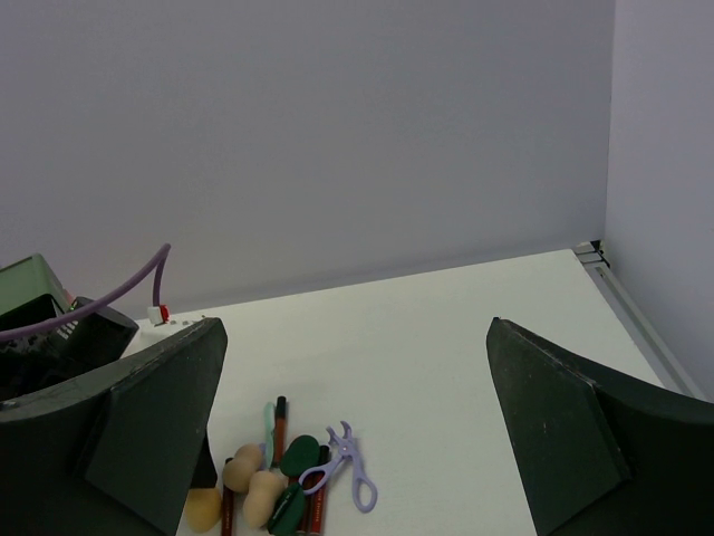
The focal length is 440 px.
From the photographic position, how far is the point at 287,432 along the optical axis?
557 mm

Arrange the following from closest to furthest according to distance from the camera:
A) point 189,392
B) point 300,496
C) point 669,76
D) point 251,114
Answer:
point 189,392, point 300,496, point 669,76, point 251,114

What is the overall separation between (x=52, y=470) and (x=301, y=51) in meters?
0.65

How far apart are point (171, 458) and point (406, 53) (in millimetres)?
627

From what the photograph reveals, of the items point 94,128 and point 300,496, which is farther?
point 94,128

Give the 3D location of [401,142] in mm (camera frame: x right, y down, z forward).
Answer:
(75, -194, 687)

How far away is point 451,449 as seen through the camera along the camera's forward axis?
0.48m

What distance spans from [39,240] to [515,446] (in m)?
0.98

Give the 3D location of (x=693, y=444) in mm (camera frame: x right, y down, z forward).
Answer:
(45, 23, 57)

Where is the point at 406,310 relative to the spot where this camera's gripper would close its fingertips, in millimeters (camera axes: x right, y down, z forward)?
(86, 50, 555)

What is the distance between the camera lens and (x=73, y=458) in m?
0.07

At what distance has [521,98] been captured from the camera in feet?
2.10

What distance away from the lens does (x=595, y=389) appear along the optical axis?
0.273 feet

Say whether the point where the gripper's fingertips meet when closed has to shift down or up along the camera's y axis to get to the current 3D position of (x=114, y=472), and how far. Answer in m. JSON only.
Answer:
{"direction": "down", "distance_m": 0.019}

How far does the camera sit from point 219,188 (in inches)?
29.63

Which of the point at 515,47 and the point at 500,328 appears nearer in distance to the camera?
the point at 500,328

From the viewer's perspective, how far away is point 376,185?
732mm

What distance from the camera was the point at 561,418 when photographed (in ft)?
0.31

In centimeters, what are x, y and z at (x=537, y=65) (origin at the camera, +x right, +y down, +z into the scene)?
(25.9, -28.3, 61.3)

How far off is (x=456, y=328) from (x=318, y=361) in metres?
0.21

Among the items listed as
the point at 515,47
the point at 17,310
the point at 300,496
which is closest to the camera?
the point at 300,496

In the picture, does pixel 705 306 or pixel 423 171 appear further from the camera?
pixel 423 171

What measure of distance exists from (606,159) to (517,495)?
52.2cm

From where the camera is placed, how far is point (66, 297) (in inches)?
25.64

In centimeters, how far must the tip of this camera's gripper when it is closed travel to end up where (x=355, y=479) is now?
38.4

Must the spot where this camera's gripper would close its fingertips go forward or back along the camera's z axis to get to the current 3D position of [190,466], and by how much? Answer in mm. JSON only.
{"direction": "back", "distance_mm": 29}
